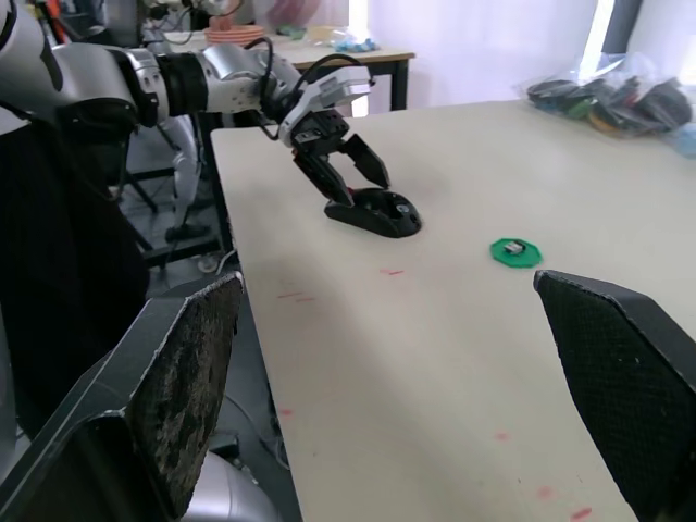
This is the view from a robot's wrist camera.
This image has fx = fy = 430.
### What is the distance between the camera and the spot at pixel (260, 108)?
18.5 in.

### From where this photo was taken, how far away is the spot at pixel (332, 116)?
17.5 in.

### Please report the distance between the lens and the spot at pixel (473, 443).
9.7 in.

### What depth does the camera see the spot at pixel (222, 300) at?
3.4 in.

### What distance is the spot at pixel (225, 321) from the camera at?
3.5 in.

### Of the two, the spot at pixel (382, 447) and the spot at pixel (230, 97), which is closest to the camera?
The spot at pixel (382, 447).

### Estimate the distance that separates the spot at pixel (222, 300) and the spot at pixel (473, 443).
8.5 in.

